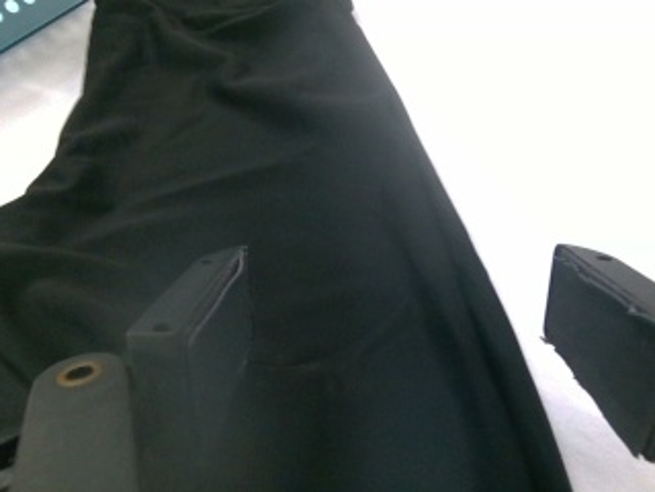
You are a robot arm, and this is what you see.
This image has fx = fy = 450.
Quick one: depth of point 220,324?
7.9 centimetres
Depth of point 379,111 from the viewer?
21.2 centimetres
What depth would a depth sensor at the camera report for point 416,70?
23.1 centimetres
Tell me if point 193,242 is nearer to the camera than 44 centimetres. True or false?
True
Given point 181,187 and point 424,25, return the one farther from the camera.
Point 424,25
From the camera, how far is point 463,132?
19.6 centimetres
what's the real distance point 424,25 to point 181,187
16.4 centimetres
